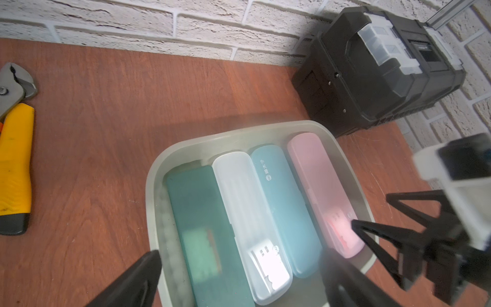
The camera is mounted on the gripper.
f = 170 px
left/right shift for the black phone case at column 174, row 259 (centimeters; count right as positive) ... not in the image
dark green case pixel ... column 196, row 212
